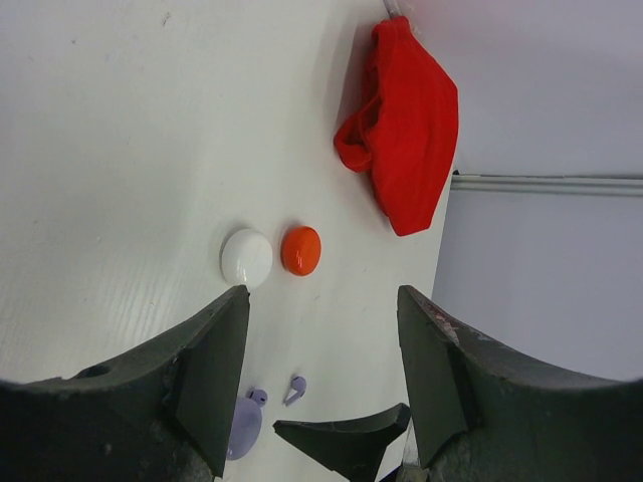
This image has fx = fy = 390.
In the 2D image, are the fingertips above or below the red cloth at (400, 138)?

The fingertips appear below the red cloth at (400, 138) in the 2D image.

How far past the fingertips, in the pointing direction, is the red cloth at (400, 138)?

The red cloth at (400, 138) is 11.2 inches ahead.

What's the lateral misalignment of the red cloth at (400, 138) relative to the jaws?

Around 3.3 inches right.

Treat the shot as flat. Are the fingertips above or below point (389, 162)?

The fingertips appear below point (389, 162) in the shot.

